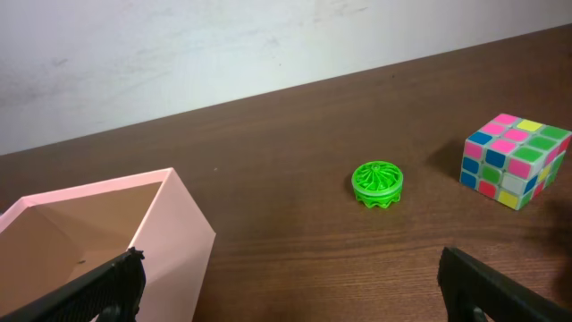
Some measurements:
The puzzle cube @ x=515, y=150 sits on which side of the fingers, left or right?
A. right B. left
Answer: A. right
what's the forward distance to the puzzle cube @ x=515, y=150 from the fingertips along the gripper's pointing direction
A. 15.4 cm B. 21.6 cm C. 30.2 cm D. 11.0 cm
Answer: A. 15.4 cm
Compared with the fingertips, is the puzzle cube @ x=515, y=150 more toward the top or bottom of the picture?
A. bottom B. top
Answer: B. top
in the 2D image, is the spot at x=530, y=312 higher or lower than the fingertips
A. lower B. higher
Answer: A. lower
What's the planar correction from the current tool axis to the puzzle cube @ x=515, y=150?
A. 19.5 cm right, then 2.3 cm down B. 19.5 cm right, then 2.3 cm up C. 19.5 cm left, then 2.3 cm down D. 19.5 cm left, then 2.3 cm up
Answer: A. 19.5 cm right, then 2.3 cm down
